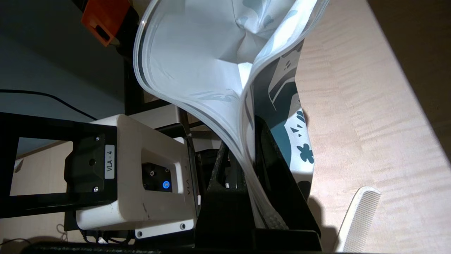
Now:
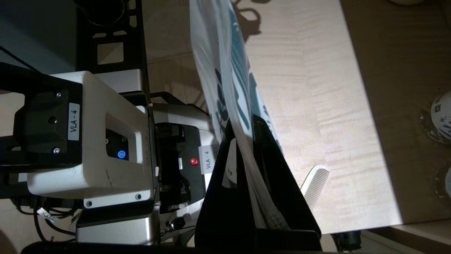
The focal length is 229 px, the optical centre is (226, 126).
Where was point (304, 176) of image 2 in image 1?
[349, 200]
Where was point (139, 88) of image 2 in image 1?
[177, 120]
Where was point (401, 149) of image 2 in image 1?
out of view
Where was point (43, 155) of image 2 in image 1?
[84, 195]
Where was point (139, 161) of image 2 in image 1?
[180, 190]
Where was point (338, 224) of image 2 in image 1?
out of view
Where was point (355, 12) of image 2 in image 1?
[388, 9]
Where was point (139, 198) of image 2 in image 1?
[184, 227]
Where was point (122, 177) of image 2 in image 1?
[160, 209]
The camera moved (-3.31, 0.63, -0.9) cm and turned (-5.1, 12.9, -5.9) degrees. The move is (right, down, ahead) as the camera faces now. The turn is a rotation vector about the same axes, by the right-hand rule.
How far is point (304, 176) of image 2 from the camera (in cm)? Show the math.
Same point in image 1: (349, 200)
Lens distortion: small
Corrected for the turn = (349, 200) rotated by (5.1, -12.9, 5.9) degrees = (281, 181)
Parallax in x = 281 - 304 = -23 px
Pixels from centre = 281 - 226 = 55 px
Depth = (focal length × move right - pixels from centre × move ahead) / parallax = (229 × (-3.31) - 55 × (-0.9)) / (-23) = (-757.99 - (-49.5)) / (-23) = -708.49 / (-23) = 30.8 cm
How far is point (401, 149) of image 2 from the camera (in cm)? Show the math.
Same point in image 1: out of view, so can't triangulate
Depth ≈ 30.8 cm
